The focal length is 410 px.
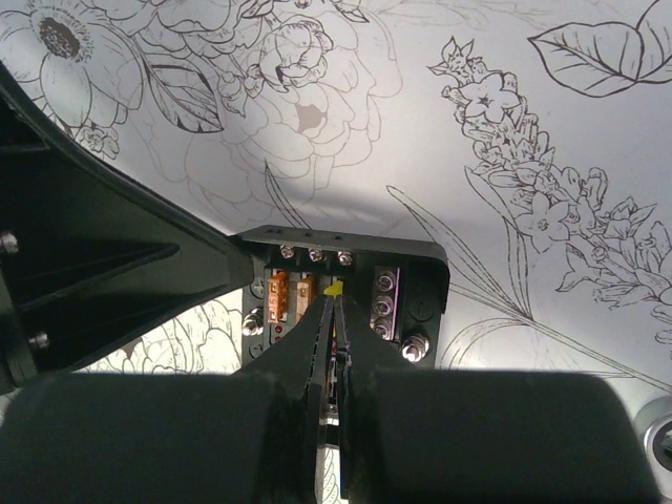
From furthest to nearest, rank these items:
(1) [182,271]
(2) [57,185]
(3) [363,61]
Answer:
(3) [363,61]
(1) [182,271]
(2) [57,185]

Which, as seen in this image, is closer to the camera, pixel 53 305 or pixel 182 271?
pixel 53 305

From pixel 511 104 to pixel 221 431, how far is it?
6.46 inches

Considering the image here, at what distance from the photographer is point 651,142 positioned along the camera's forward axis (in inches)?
5.94

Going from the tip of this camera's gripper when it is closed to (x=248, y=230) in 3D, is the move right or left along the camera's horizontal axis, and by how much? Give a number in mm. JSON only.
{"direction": "left", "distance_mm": 33}

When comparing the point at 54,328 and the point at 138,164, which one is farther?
the point at 138,164

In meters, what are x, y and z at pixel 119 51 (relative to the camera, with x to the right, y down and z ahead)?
(-0.102, -0.094, 0.189)

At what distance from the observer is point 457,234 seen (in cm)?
17.3

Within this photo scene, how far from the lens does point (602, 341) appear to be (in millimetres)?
169

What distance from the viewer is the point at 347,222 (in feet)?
0.598

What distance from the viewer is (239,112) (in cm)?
18.3

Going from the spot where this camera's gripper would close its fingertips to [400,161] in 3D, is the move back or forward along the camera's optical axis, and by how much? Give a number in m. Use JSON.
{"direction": "forward", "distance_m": 0.023}

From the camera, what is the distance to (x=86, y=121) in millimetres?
200

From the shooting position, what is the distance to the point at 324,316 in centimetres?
12.0

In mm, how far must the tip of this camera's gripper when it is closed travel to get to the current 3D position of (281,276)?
26

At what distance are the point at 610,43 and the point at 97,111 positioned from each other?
0.726 feet

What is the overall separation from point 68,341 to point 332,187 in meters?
0.112

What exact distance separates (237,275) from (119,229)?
0.049m

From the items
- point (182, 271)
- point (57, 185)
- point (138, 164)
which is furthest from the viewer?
point (138, 164)

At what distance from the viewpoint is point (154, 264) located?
0.136 m

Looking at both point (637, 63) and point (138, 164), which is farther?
point (138, 164)

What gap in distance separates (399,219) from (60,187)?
121mm

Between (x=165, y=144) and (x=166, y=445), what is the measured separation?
18.9 centimetres

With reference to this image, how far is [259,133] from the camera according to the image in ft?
0.600

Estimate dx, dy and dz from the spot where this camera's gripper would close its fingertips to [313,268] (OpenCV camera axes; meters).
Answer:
(-0.005, -0.012, 0.016)

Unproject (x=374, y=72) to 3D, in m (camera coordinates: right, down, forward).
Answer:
(0.014, -0.074, 0.167)

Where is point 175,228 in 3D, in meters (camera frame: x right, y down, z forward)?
(-0.055, -0.009, 0.137)
